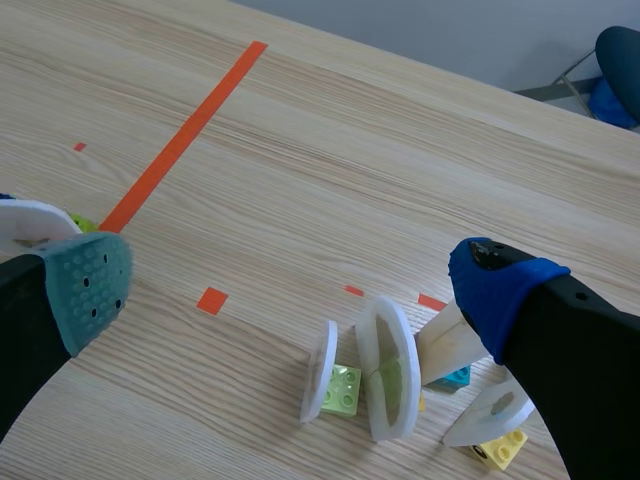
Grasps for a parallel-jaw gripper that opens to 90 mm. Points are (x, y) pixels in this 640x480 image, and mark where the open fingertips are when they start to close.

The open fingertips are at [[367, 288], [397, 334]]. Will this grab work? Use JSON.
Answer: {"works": false, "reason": "finger_hits_object"}

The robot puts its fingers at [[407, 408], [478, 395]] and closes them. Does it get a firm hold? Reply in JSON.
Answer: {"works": false, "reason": "finger_hits_object"}

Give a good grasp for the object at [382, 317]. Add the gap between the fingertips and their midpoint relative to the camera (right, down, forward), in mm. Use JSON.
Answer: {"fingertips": [[353, 336], [423, 336]], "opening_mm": 47, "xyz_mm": [41, 65, 257]}

